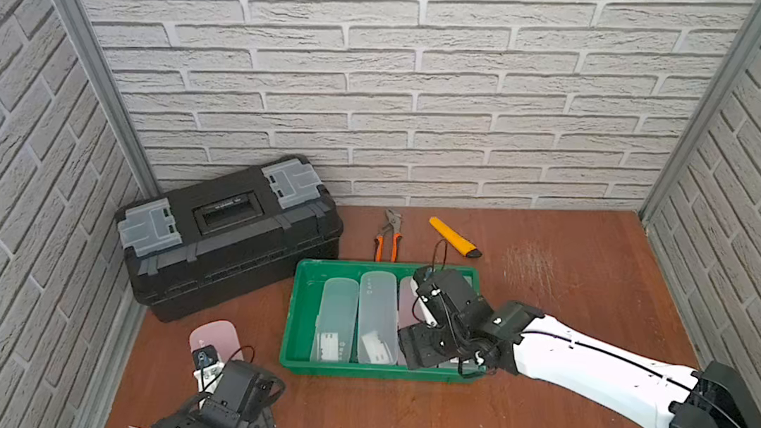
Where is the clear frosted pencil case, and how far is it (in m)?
(332, 341), 0.984 m
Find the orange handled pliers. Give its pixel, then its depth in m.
(395, 219), 1.205 m
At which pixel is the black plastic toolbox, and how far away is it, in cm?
(181, 247), 92.8 cm
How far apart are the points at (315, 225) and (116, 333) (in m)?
0.486
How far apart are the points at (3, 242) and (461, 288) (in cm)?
66.3
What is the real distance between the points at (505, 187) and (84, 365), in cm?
97.3
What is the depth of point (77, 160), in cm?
93.7
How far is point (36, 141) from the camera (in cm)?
81.7
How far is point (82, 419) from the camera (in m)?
0.957
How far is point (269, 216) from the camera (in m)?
0.977
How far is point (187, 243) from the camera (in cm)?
92.9
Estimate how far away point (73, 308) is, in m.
0.925
